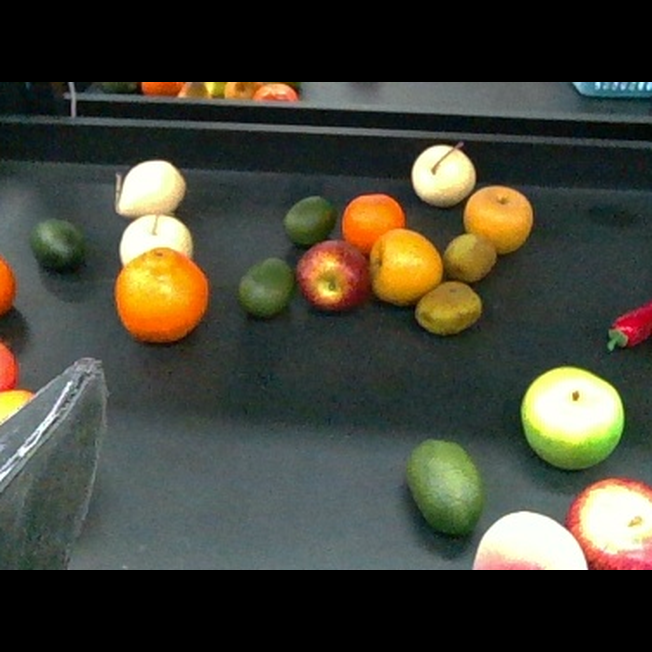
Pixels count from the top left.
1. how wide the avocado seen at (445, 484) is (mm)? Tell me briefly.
About 57 millimetres.
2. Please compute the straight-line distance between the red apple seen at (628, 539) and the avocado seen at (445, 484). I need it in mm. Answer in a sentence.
They're about 131 millimetres apart.
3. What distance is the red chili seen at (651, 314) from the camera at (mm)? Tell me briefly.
741 millimetres or so.
